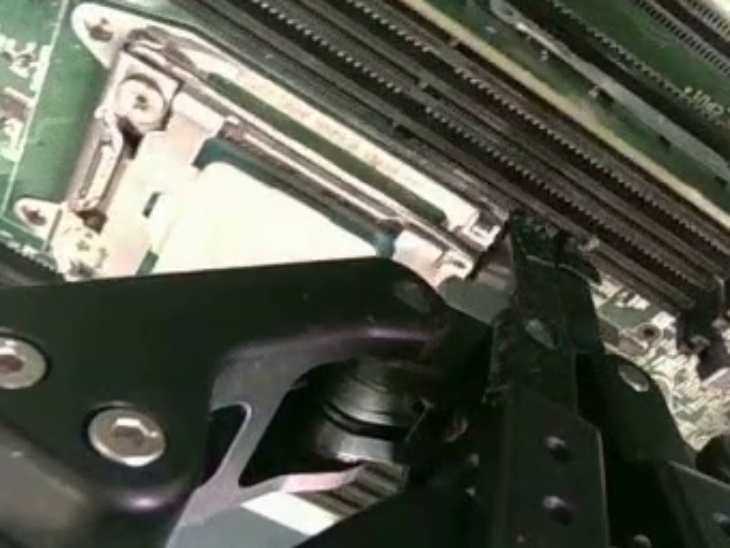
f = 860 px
the point at (552, 29) observed depth	0.134 meters
the point at (50, 353) observed depth	0.077 meters
the point at (464, 63) observed depth	0.146 meters
the point at (286, 454) observed depth	0.107 meters
the point at (318, 269) observed depth	0.108 meters
the point at (722, 198) observed depth	0.144 meters
measured distance the point at (286, 454) to the point at (722, 198)	0.089 meters
